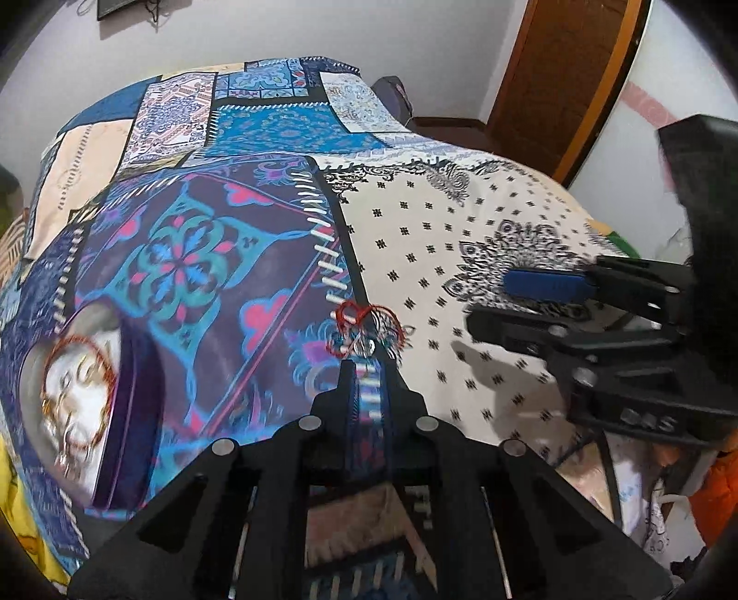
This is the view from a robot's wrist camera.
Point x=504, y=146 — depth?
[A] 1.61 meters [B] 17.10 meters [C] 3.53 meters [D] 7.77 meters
[A]
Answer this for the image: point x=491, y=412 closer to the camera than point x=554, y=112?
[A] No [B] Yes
[B]
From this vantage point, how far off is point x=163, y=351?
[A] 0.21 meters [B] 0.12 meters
[B]
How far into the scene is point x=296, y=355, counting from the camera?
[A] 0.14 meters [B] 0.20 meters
[A]
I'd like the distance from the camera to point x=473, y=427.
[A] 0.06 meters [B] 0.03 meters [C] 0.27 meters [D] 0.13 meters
[D]
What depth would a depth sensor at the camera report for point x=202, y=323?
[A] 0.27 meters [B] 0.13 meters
[B]
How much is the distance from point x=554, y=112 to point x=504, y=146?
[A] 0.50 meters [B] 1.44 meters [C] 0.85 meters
[A]
